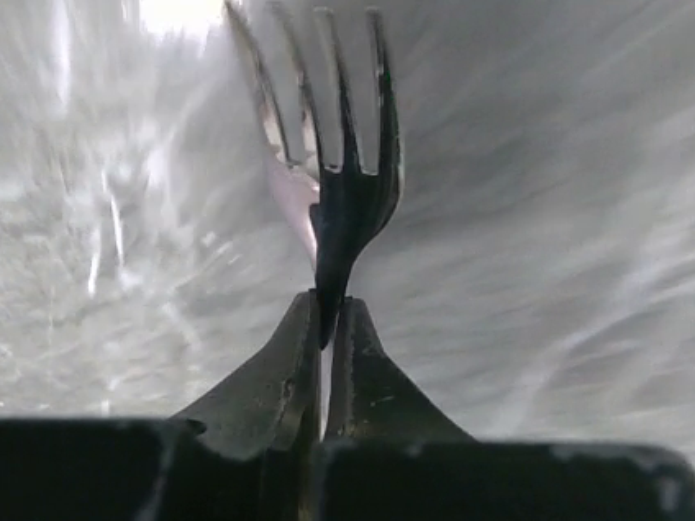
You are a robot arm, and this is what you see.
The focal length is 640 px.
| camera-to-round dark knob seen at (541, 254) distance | Round dark knob not visible. |
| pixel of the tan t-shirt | Tan t-shirt not visible. |
| camera-nearest of pixel (553, 453) and the fork seen at (348, 187) | Pixel (553, 453). |
